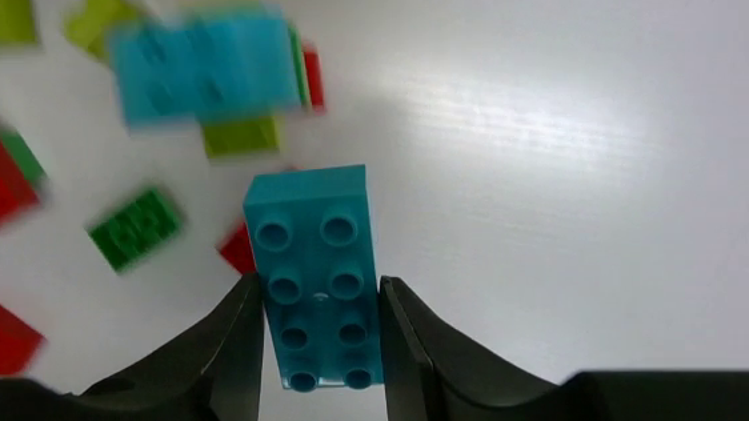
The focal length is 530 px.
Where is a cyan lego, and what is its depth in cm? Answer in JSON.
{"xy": [305, 215], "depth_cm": 13.3}
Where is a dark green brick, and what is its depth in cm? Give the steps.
Position in the image: (143, 224)
Edge pixels: (121, 206), (151, 250)
Apparent size = √((151 - 121)² + (250 - 206)²) = 53 px
Actual size ≈ 2.9 cm
Depth = focal length · actual size / apparent size = 530 · 2.9 / 53 = 29.0 cm
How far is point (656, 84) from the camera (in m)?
0.27
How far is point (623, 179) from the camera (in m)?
0.28
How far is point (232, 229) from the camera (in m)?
0.30
